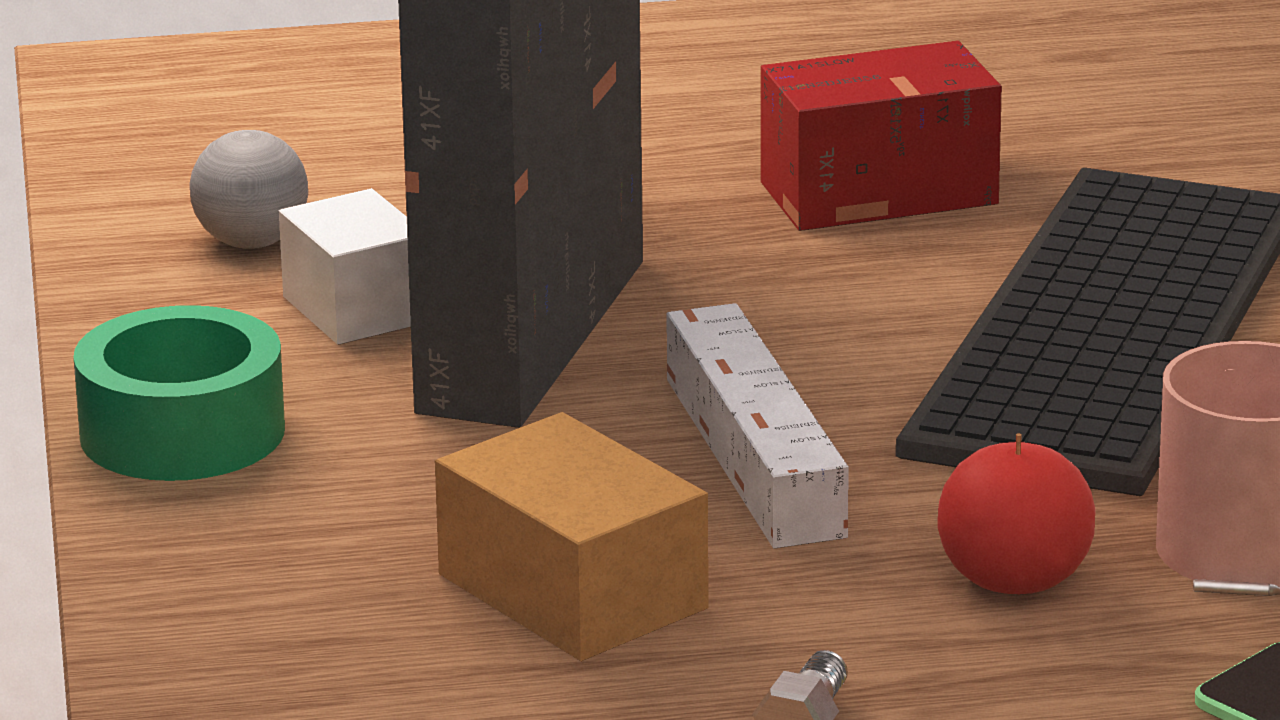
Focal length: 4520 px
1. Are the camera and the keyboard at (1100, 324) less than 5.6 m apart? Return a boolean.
true
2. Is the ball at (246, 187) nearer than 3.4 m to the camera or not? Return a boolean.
true
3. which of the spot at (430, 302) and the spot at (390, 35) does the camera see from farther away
the spot at (390, 35)
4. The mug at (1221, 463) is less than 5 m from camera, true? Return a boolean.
true
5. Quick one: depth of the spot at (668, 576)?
2.15 m
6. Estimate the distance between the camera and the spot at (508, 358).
2.33 m
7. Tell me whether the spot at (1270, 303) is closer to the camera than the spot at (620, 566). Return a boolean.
false
